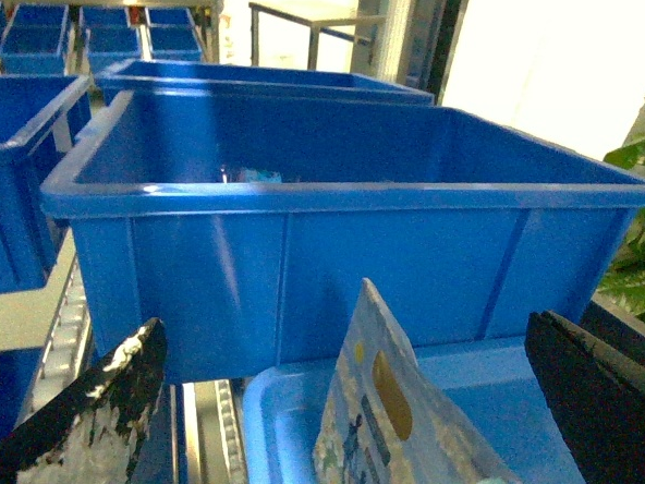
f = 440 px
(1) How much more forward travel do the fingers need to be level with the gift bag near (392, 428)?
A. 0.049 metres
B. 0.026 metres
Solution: A. 0.049 metres
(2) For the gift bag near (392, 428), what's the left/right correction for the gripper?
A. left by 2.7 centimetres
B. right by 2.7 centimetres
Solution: B. right by 2.7 centimetres
